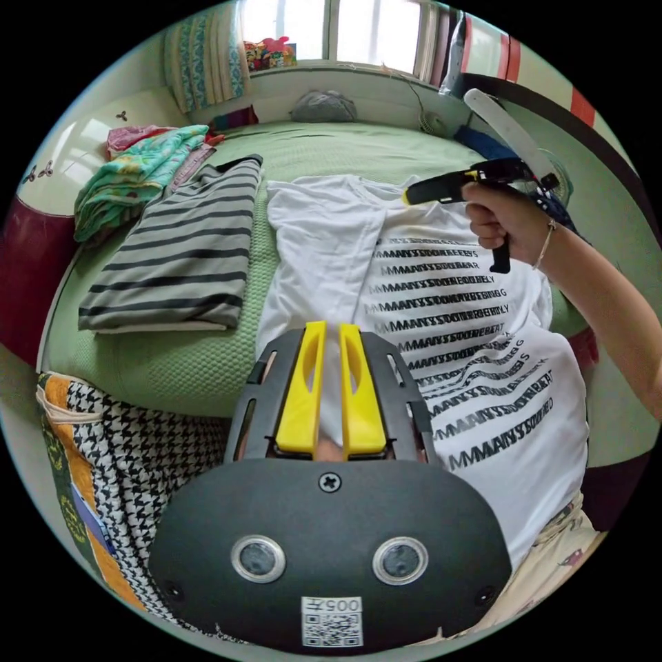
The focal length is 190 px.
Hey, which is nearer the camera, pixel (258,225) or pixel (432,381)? pixel (432,381)
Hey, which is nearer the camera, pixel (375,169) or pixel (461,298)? pixel (461,298)
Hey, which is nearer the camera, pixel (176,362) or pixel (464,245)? pixel (176,362)
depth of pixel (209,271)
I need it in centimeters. 23.6
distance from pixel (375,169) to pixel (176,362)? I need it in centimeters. 63.1
